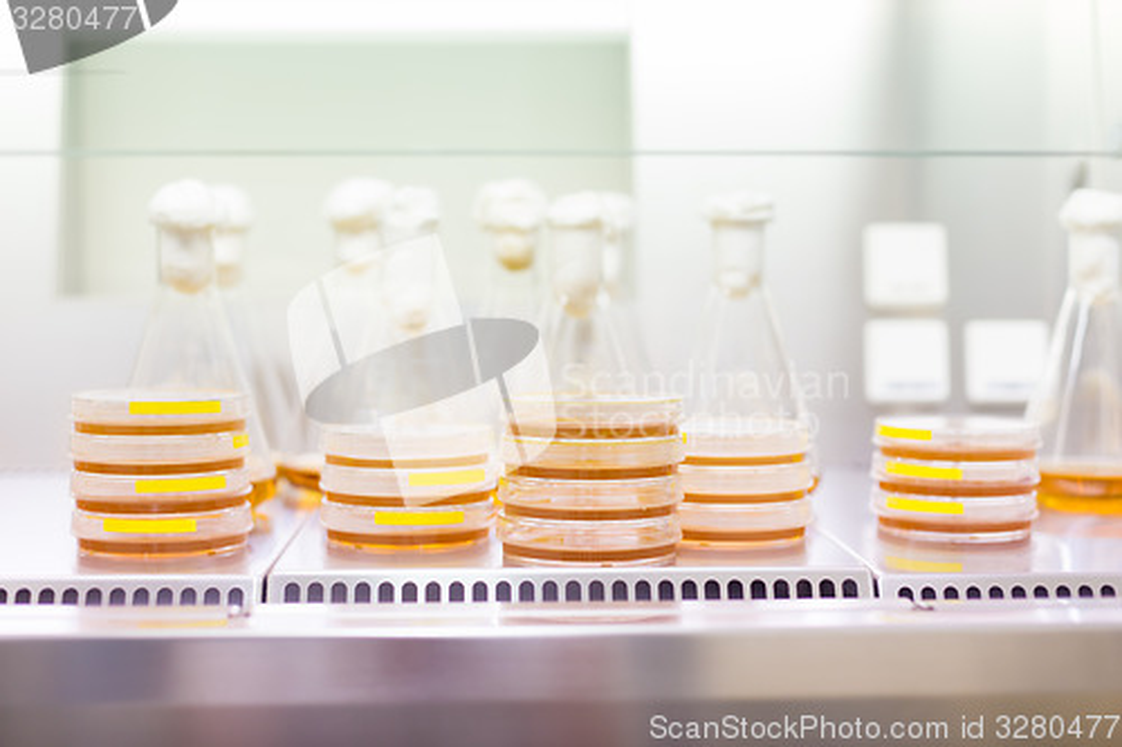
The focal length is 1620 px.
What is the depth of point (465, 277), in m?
1.210
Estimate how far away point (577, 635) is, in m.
0.729
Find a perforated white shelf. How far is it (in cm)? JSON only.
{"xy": [559, 582], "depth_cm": 79.9}
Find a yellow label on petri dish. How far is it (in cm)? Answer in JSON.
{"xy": [149, 526], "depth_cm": 82.9}
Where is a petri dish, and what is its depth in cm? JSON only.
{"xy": [162, 532], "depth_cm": 82.8}
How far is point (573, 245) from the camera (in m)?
1.043
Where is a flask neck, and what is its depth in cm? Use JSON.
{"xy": [577, 268], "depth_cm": 104.5}
